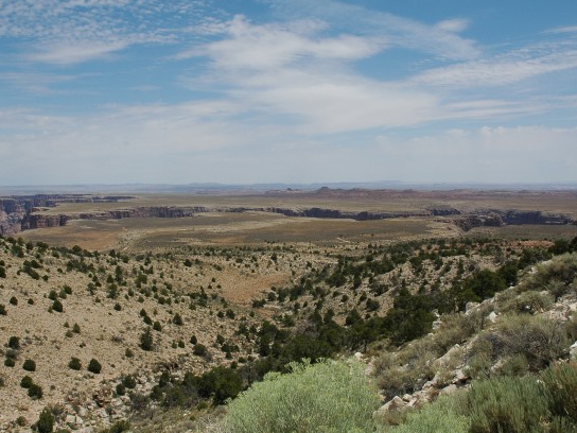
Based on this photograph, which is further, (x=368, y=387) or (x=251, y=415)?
(x=368, y=387)

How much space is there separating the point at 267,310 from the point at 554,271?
22354 mm

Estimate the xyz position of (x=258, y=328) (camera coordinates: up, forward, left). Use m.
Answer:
(-7.16, 27.45, 1.96)

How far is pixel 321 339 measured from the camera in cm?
2040

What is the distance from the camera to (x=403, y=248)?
46051mm

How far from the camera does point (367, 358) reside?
1425 cm

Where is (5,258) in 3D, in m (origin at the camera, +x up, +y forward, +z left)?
(-2.57, 25.47, 17.20)

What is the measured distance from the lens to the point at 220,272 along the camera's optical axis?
134 ft

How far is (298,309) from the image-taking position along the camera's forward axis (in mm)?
31072

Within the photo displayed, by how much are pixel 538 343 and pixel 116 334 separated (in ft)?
63.0

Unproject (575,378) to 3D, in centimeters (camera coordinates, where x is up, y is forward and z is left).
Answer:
(-178, 487, -314)

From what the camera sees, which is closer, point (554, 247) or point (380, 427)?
point (380, 427)

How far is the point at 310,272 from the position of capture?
140ft

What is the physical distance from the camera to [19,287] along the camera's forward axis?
22368 millimetres

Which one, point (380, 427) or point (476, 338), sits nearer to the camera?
point (380, 427)

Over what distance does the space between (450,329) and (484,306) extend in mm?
1976

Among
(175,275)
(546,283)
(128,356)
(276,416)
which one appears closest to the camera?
(276,416)

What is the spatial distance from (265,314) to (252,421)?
2676 cm

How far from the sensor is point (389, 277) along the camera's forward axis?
3126 cm

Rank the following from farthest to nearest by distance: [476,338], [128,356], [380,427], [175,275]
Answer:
[175,275] → [128,356] → [476,338] → [380,427]

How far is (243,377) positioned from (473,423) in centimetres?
1341

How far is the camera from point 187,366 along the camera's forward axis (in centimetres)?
2036

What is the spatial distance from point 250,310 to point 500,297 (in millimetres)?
21095
